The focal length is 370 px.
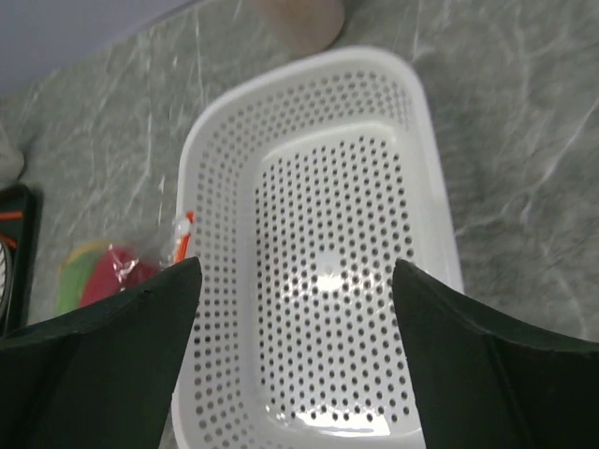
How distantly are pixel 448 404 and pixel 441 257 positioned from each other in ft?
0.549

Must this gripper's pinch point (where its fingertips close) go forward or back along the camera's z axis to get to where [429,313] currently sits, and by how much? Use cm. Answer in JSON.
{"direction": "back", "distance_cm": 4.4}

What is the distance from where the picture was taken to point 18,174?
2.185 feet

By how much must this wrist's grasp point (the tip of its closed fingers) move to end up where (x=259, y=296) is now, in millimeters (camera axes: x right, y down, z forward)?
(-45, 60, 243)

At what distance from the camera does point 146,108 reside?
21.80 inches

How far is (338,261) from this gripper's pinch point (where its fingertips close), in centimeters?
21.6

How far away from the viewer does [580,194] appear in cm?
29.1

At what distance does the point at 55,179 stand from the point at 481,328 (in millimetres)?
718

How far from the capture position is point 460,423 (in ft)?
0.274

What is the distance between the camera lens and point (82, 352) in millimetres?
74

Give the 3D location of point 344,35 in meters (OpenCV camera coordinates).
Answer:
(0.045, -0.219, 0.426)

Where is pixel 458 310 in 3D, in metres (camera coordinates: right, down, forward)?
(0.038, 0.022, 0.091)

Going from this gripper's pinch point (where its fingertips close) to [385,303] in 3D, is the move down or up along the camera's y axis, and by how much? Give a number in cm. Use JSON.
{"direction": "down", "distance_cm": 5.5}

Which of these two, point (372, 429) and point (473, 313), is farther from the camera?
point (372, 429)

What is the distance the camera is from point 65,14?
1.909 feet

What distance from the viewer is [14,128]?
721 mm

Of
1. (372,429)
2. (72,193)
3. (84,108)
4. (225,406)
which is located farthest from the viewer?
(84,108)

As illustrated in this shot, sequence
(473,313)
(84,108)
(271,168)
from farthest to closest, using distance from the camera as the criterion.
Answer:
(84,108) > (271,168) > (473,313)

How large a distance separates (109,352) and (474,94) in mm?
365

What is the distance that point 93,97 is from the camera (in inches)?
24.58

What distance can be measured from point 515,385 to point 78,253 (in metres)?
0.477

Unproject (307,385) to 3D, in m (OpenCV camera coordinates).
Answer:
(0.001, 0.154, 0.345)

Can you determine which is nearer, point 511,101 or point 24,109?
point 511,101

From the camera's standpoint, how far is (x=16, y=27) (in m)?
0.605

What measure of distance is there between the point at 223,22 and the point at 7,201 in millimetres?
509

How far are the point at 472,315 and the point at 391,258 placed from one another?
25.5 cm

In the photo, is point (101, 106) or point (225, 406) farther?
point (101, 106)
